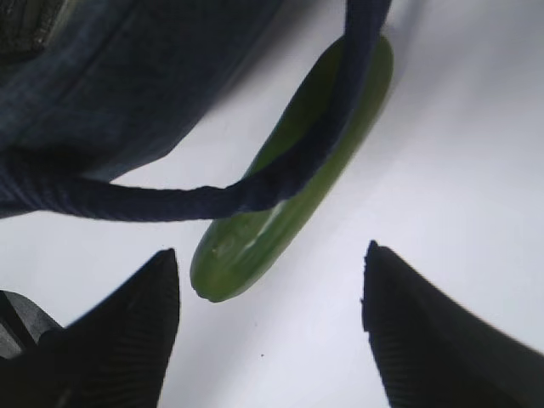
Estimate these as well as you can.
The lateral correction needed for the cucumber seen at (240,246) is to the left.
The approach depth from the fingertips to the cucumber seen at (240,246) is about 78 millimeters.
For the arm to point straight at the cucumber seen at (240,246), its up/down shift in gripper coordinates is 39 millimeters down.
